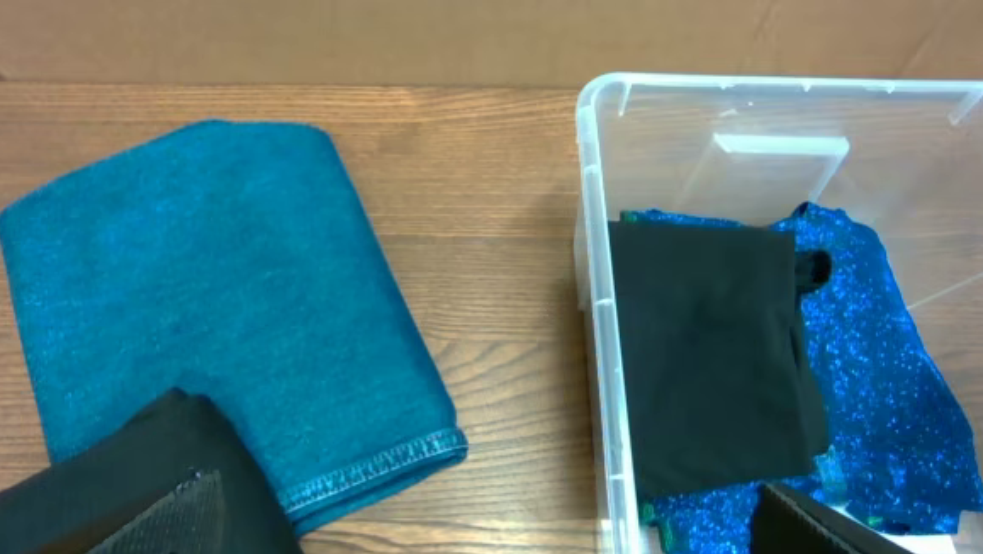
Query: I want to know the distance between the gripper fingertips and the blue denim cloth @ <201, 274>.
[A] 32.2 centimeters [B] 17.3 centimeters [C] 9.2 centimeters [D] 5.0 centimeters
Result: [A] 32.2 centimeters
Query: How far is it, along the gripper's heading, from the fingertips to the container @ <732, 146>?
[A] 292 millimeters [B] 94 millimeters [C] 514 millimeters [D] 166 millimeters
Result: [A] 292 millimeters
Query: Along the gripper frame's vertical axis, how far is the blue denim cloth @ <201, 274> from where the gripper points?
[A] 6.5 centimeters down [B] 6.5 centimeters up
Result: [A] 6.5 centimeters down
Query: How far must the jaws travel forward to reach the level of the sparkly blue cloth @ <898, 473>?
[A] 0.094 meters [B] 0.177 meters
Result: [B] 0.177 meters
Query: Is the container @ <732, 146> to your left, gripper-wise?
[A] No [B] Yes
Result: [A] No
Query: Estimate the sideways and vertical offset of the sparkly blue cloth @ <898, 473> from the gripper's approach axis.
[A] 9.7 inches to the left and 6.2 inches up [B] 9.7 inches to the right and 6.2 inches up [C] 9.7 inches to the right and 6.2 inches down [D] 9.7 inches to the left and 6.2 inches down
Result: [C] 9.7 inches to the right and 6.2 inches down
